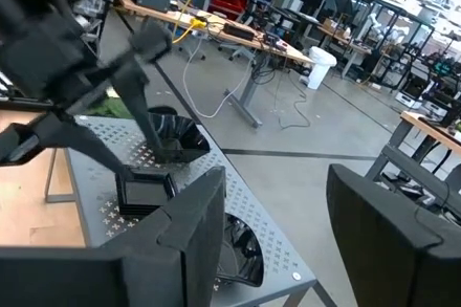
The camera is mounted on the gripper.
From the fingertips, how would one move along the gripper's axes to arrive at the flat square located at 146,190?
That's 11.4cm left, 14.7cm down and 22.5cm forward.

